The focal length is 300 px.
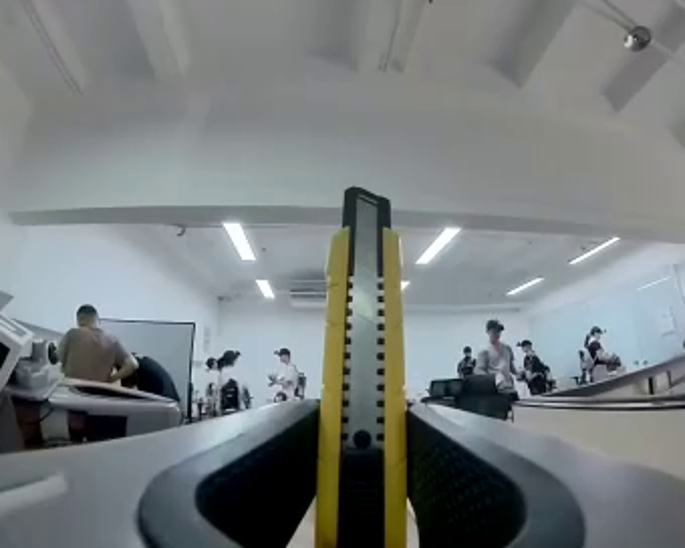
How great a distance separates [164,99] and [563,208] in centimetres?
313.9

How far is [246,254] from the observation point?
442.1 centimetres

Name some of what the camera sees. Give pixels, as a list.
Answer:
- yellow utility knife (365, 363)

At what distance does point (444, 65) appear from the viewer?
2.31 meters

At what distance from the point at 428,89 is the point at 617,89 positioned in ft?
8.11

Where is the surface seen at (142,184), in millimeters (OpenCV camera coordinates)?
(-1275, -554, 1718)

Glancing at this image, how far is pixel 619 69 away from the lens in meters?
2.10

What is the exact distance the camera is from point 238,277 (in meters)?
6.15

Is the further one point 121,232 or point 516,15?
point 121,232

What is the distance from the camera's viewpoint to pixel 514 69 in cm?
221.5

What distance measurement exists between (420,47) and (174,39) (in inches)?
76.31

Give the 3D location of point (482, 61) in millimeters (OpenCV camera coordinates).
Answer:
(1250, -1951, 2252)

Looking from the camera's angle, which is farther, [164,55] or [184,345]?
[184,345]

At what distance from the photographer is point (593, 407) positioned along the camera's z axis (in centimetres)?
99.2

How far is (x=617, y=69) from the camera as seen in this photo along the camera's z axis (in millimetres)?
2104

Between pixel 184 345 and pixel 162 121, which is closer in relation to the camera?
pixel 162 121

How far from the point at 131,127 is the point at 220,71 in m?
0.81

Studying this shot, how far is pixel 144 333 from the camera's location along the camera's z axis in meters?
2.86
